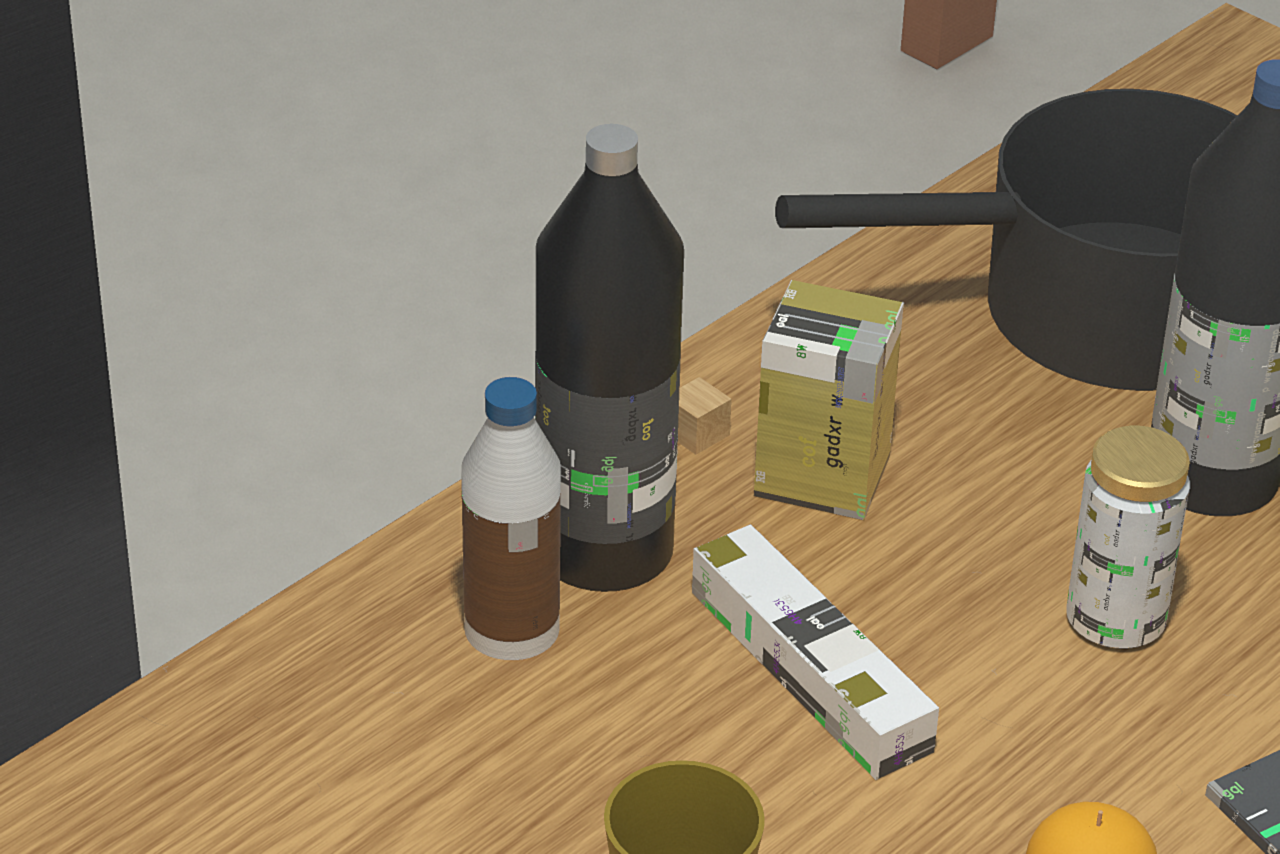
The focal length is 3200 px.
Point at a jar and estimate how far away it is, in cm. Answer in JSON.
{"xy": [1128, 537], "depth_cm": 190.8}
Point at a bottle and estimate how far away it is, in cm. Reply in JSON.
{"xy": [611, 367], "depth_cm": 189.0}
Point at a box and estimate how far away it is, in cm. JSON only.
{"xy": [827, 399], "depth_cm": 200.9}
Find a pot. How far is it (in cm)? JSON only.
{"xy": [1087, 192], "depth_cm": 229.8}
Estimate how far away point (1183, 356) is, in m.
2.014
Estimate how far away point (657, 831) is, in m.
1.762
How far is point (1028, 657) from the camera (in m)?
1.964
